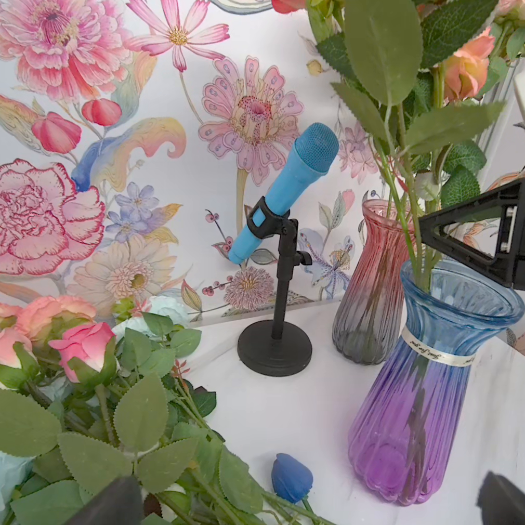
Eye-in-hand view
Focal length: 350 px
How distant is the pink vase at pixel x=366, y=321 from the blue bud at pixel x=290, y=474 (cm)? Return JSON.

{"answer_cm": 24.2}

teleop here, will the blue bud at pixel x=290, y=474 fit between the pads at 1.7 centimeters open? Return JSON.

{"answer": false}

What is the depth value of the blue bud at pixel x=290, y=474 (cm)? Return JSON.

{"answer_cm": 32.8}

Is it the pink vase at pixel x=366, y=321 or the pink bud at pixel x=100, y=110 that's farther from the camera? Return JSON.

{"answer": "pink vase"}

